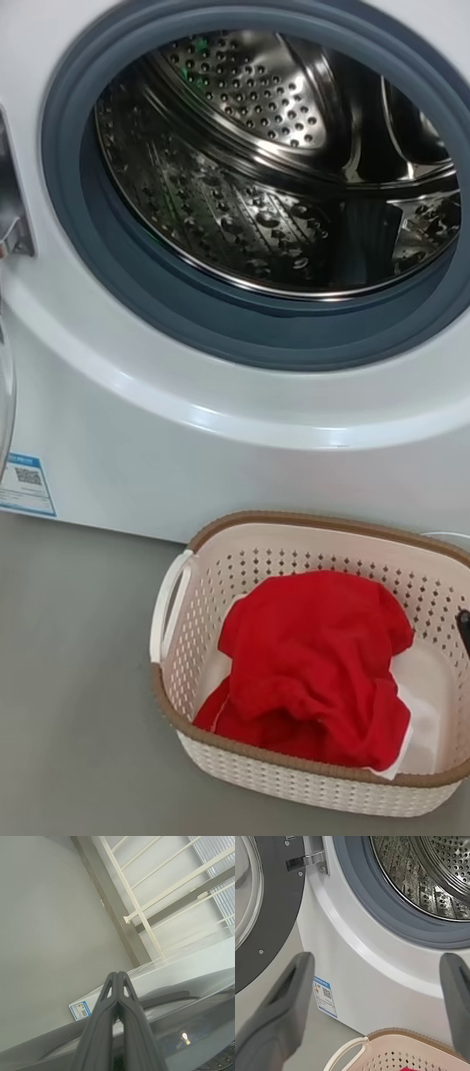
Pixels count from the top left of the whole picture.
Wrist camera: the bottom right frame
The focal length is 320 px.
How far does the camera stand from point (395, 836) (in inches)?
30.93

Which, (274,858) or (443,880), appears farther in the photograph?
(443,880)

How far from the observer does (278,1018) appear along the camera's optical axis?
0.274 ft

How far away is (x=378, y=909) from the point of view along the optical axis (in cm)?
55.9

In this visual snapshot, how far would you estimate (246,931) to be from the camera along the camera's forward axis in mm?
544

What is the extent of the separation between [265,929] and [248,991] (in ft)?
1.613

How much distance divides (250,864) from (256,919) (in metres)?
0.094

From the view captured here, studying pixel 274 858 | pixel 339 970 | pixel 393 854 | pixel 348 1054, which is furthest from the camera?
pixel 393 854

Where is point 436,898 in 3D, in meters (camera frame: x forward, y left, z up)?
(0.803, -0.215, 0.141)

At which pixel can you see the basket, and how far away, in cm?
(366, 1047), 58.7 cm

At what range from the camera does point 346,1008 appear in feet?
2.444

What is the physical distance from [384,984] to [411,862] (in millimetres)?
379

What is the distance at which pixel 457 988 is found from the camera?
0.088 m

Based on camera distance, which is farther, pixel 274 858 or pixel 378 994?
pixel 378 994

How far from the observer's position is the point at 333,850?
0.560 meters

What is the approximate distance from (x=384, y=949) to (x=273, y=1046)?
1.700 ft

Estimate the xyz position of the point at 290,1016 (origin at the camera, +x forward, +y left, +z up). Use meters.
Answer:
(0.086, 0.017, -0.017)

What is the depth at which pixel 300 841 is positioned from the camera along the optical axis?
1.786ft
